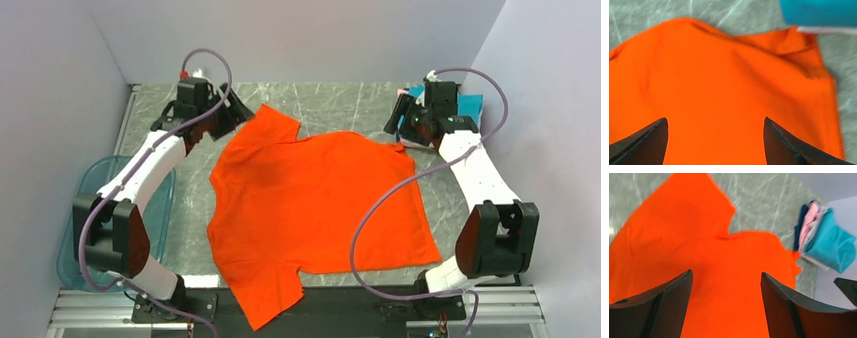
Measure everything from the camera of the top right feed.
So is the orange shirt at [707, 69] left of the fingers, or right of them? Left, no doubt.
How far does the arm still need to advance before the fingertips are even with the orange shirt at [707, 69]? 15.3 cm from the fingertips.
